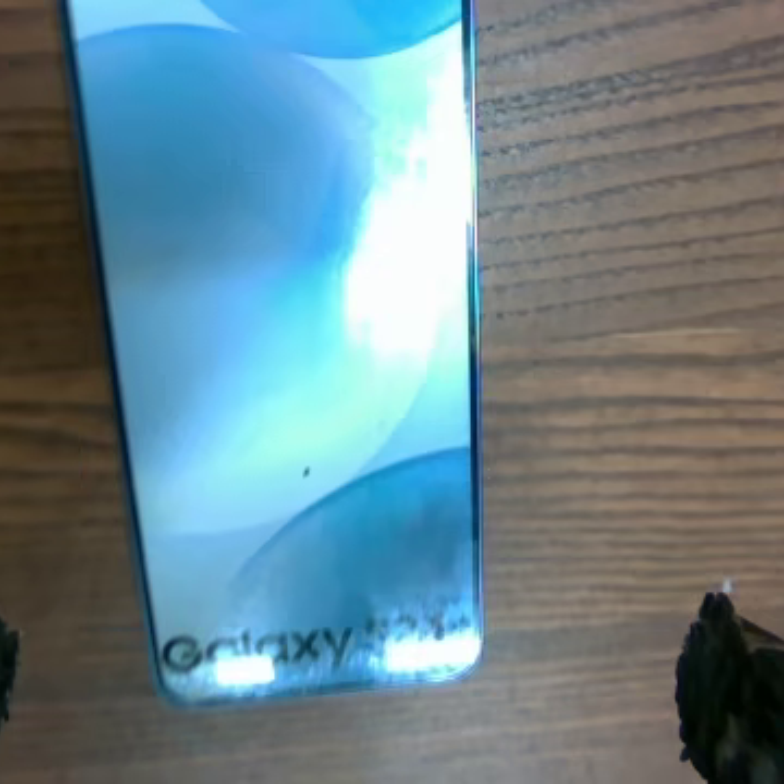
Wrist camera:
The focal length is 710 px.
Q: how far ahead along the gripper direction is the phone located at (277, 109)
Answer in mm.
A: About 71 millimetres.
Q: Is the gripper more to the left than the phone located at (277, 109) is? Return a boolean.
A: False
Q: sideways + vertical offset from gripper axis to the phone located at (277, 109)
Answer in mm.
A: Left 15 millimetres and up 62 millimetres.
